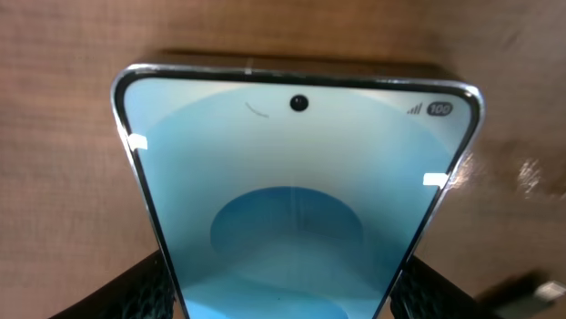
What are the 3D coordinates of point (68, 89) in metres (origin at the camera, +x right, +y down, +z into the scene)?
(-0.048, -0.016, 0.066)

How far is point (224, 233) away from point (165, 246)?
1.7cm

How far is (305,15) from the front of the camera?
0.179 feet

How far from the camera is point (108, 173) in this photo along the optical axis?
81 millimetres

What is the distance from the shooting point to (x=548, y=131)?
0.068m

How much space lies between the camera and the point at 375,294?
90mm

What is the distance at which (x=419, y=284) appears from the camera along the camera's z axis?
76 mm

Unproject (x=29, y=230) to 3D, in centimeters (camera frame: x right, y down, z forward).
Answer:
(-8.6, 2.4, 9.9)

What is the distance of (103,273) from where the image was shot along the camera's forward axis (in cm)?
11.5

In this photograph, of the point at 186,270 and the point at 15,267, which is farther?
the point at 15,267

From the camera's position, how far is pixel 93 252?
106mm

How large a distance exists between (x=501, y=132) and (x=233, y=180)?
0.208 feet

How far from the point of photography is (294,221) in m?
0.072

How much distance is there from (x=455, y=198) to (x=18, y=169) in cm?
12.3

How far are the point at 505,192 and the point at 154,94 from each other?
92 millimetres

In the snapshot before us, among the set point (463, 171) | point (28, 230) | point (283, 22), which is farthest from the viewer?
point (28, 230)

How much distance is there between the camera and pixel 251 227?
73 millimetres

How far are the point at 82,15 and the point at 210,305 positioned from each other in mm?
84

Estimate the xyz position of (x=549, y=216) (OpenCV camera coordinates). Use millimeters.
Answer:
(79, 17, 86)

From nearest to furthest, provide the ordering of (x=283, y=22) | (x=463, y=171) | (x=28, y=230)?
(x=283, y=22), (x=463, y=171), (x=28, y=230)

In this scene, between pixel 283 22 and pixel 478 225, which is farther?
pixel 478 225

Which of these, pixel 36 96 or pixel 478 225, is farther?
pixel 478 225
